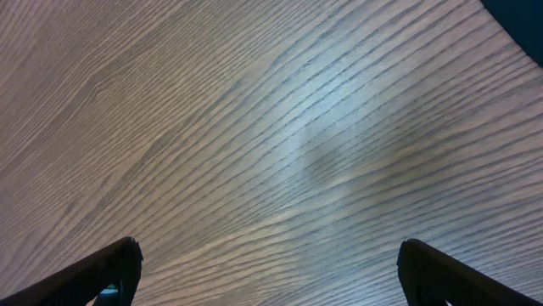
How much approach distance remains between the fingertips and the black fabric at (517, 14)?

About 131 mm.

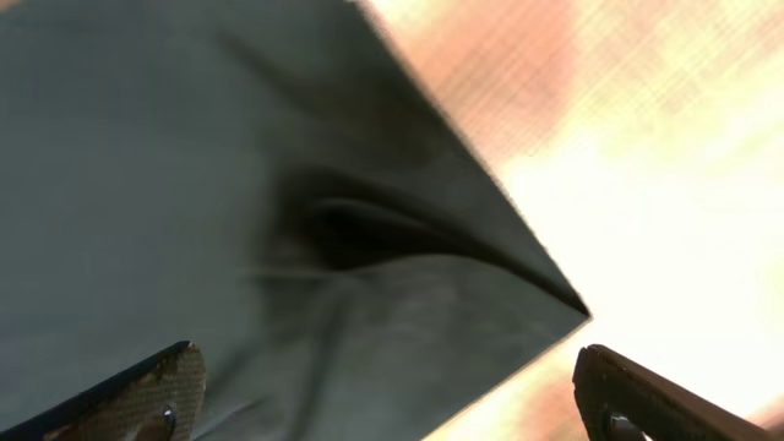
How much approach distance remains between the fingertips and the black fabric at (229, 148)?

About 84 mm.

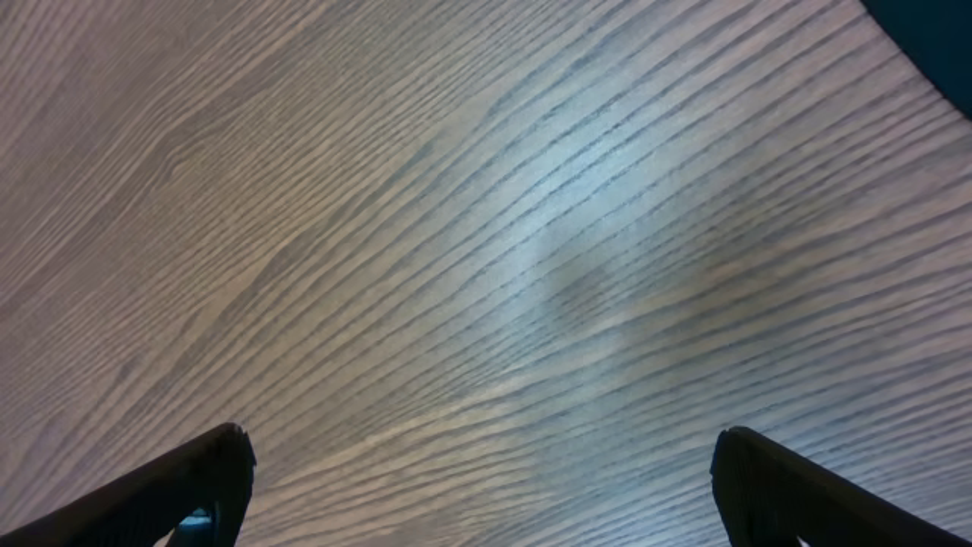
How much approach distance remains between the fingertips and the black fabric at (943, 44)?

About 127 mm.

